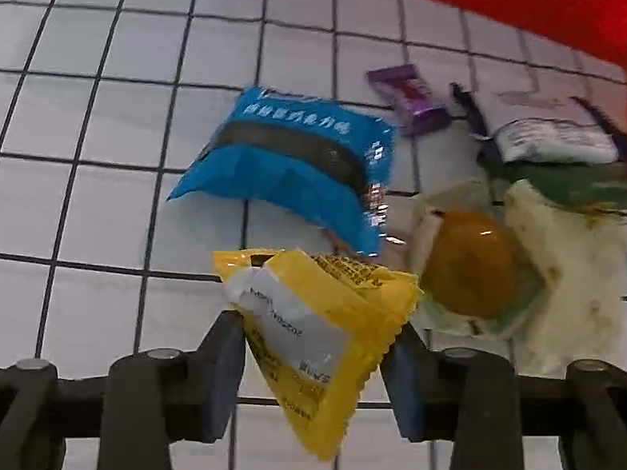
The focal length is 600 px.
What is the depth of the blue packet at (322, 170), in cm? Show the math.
True size ≈ 7.1 cm
Endpoints: (209, 138), (386, 188)
Size in the image = √((386 − 209)² + (188 − 138)²) = 184 px
Depth = focal length × true size ÷ size in the image = 600 × 7.1 ÷ 184 = 23.2 cm
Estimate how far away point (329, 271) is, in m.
0.135
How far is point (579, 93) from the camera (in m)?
0.319
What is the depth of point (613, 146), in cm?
25.6
